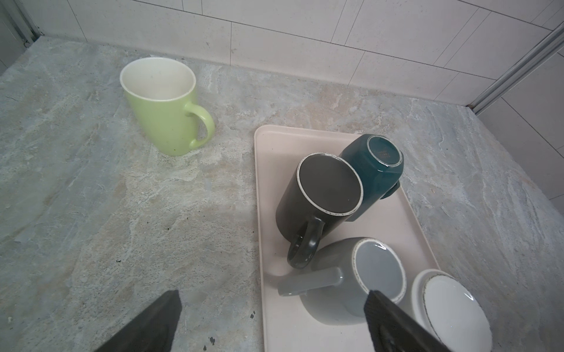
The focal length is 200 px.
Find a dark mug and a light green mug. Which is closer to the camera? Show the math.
Dark mug: at (322, 198), depth ~ 20.2 cm
Light green mug: at (157, 81), depth ~ 26.9 cm
Compare the depths: 20.2 < 26.9
Closer: dark mug
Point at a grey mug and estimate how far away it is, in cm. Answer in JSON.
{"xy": [357, 265], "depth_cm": 16.7}
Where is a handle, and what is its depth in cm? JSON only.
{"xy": [294, 285], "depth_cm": 19.4}
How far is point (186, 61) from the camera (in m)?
0.433
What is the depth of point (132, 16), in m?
0.401
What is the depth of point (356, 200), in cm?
20.9
